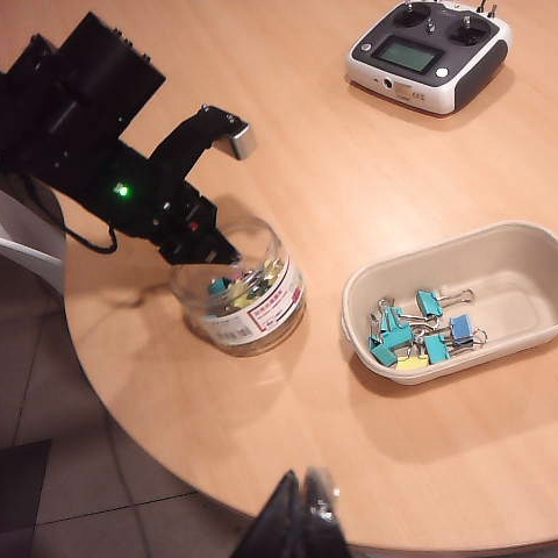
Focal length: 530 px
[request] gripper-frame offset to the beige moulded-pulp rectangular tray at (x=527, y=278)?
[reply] You'd move 0.161 m to the right, 0.162 m down and 0.337 m forward.
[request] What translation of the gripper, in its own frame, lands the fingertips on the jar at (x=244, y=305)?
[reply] Measured from the fingertips in the tool frame, the jar at (x=244, y=305) lies 0.077 m to the left, 0.155 m down and 0.280 m forward.
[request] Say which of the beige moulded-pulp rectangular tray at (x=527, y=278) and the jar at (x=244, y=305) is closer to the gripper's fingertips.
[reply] Closer one's the jar.
